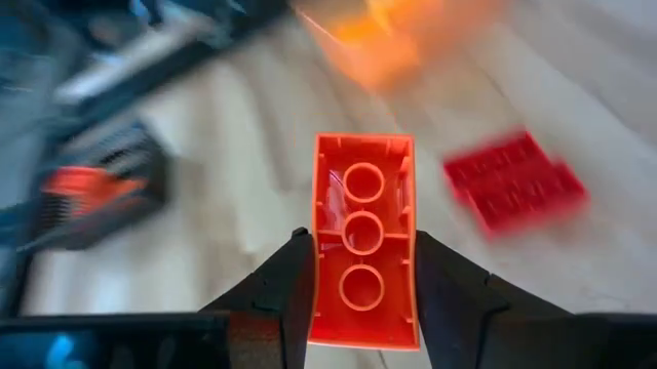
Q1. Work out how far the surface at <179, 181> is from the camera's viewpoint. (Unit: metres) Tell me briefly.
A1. Roughly 0.375 metres from the viewpoint.

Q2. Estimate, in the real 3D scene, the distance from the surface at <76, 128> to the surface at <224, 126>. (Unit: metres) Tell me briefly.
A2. About 0.281 metres, straight-line.

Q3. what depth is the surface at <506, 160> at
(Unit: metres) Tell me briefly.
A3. It's about 0.229 metres away.

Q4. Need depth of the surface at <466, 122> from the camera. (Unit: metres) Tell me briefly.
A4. I'd say 0.281 metres.

